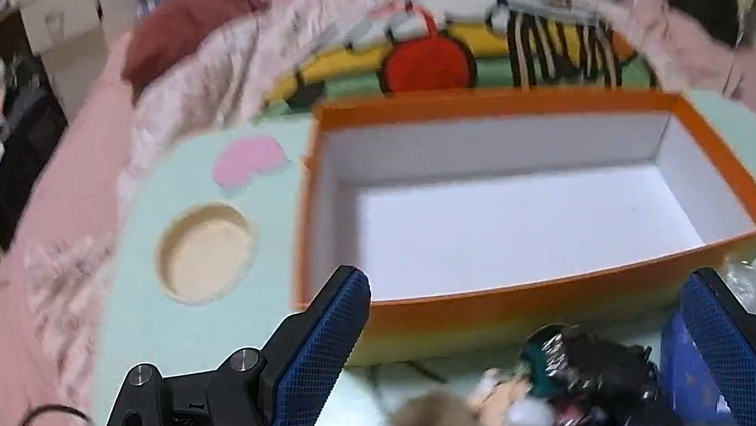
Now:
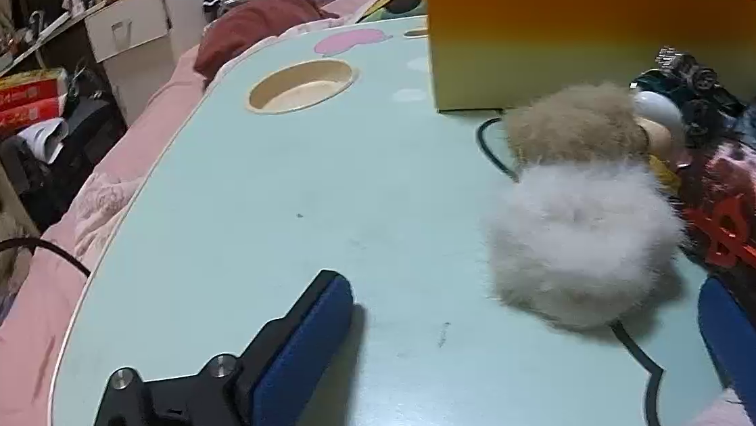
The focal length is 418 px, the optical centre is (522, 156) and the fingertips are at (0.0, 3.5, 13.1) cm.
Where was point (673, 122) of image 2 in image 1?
out of view
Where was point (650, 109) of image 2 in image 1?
[521, 424]
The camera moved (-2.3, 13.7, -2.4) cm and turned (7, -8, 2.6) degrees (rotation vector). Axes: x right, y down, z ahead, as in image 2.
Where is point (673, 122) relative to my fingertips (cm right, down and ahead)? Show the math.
In image 1: out of view, so can't triangulate
Depth by eye ≈ 14.7 cm
Right of the camera ≈ 5.6 cm
Down from the camera ≈ -1.2 cm
Offset = (right, down, depth) - fingertips = (5.6, -1.2, 14.7) - (0.0, 3.5, 13.1) = (5.6, -4.7, 1.6) cm
Would closing now pinch that exact spot? no
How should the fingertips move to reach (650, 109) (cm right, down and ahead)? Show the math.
In image 1: (521, 424)
Lens distortion: too large to triangulate
Depth by eye ≈ 14.7 cm
Right of the camera ≈ 4.7 cm
Down from the camera ≈ -1.7 cm
Offset = (right, down, depth) - fingertips = (4.7, -1.7, 14.7) - (0.0, 3.5, 13.1) = (4.7, -5.2, 1.6) cm
Would closing now pinch that exact spot? no
